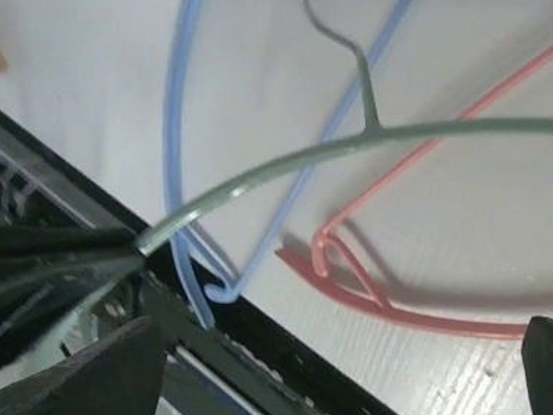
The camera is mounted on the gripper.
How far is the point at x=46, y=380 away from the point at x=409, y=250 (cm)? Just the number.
23.7
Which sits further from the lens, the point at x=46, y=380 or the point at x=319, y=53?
point at x=319, y=53
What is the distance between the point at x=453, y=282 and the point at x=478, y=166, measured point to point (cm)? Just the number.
6.3
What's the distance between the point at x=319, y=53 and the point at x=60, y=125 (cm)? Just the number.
25.1
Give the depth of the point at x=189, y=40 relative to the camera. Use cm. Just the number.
36.8
